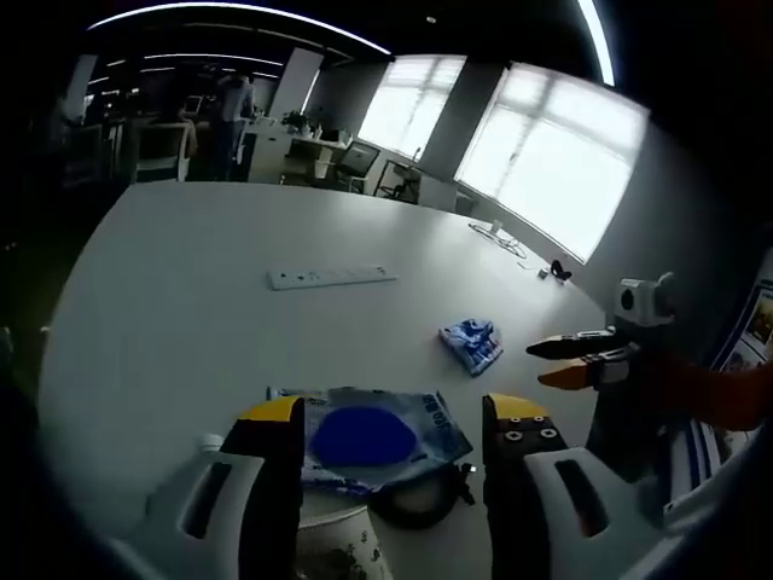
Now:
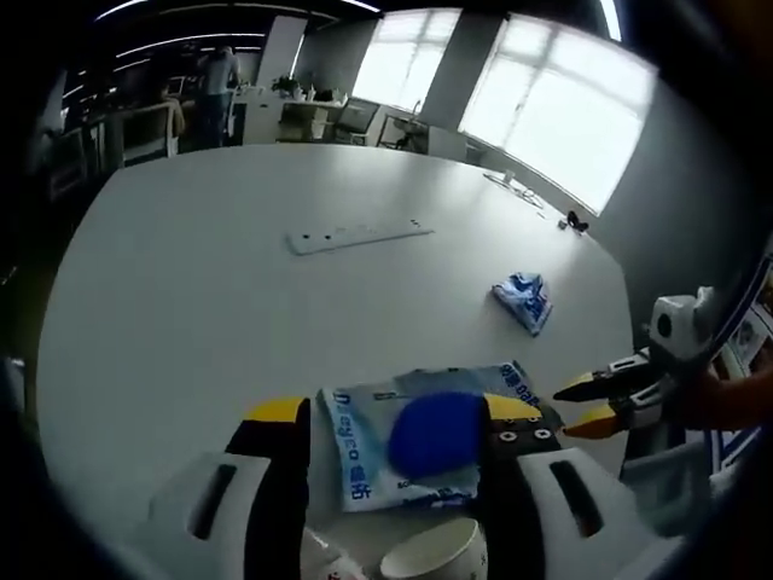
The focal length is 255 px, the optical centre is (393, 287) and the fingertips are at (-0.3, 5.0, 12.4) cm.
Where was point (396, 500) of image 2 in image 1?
[310, 479]
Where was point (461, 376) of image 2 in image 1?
[385, 397]
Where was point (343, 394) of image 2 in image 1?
[286, 394]
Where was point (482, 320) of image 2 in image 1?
[426, 359]
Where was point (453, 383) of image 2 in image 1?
[376, 402]
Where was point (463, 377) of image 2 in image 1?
[386, 398]
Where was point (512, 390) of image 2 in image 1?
[430, 415]
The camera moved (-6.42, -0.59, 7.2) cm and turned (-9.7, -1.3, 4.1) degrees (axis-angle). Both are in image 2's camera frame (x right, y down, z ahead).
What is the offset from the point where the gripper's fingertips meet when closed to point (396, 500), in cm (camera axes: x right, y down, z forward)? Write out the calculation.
In image 1: (310, 479)
Lens distortion: significant, but it mostly cancels in the depth
With the camera's turn undone = (310, 479) rotated by (9.7, 1.3, -4.1) degrees = (335, 422)
Parallax in y = 422 − 500 = -78 px
Pixels from centre = 422 − 287 = 135 px
Depth = (focal length × move down − pixels from centre × move ahead) / parallax = (255 × (-0.59) − 135 × 7.2) / (-78) = (-150.45 − 972) / (-78) = -1122.45 / (-78) = 14.4 cm
Right of the camera ≈ 0.2 cm
Down from the camera ≈ 16.2 cm
From the fingertips = (right, down, depth) − fingertips = (0.2, 16.2, 14.4) − (-0.3, 5.0, 12.4) = (0.5, 11.2, 2.0) cm
Is that point where the fingertips would close? no
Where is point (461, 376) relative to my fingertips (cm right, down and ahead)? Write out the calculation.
In image 1: (385, 397)
Lens distortion: too large to triangulate
Depth by eye ≈ 24.5 cm
Right of the camera ≈ 7.0 cm
Down from the camera ≈ 9.1 cm
From the fingertips = (right, down, depth) − fingertips = (7.0, 9.1, 24.5) − (-0.3, 5.0, 12.4) = (7.3, 4.1, 12.1) cm
Is that point where the fingertips would close? no
